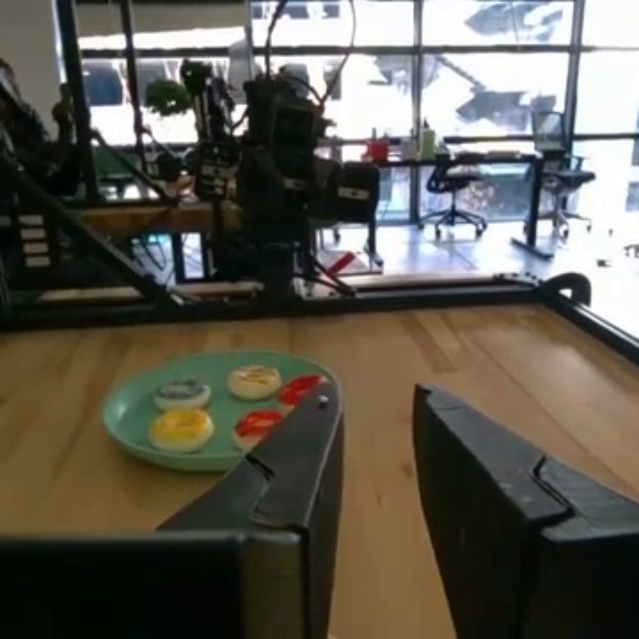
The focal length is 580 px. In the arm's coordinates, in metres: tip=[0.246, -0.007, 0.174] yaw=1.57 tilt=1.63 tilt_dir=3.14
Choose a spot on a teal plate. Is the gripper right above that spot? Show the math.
Teal plate: at (132, 410)
Going straight down, the gripper lands: below the image
Error right in the image ~ -0.192 m
Error up in the image ~ 0.354 m
Image right, in the arm's axes = (cos(yaw), sin(yaw)) = (cos(1.57), sin(1.57)) = (0.001, 1.000)
Image up, in the arm's axes = (-sin(yaw), cos(yaw)) = (-1.000, 0.001)
Move = error right * image right + error up * image up = -0.192 * (0.001, 1.000) + 0.354 * (-1.000, 0.001) = (-0.354, -0.192) m
Target = tip + move = (0.246, -0.007) + (-0.354, -0.192) = (-0.108, -0.199) m
Length of the move = sqrt((-0.354)**2 + (-0.192)**2) = 0.403 m
Lined up (within 0.02 m)? 0.403 >= 0.02, so no
